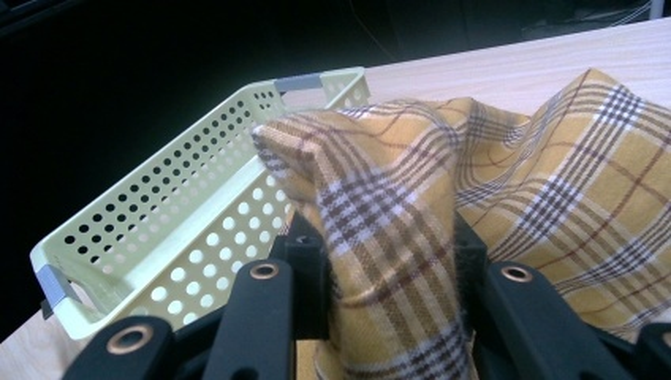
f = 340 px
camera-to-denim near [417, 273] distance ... No denim visible.
pixel of the cloth ... [396, 238]
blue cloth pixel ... No blue cloth visible.
distance from pixel [423, 298] to pixel [325, 363] ... 0.028m.
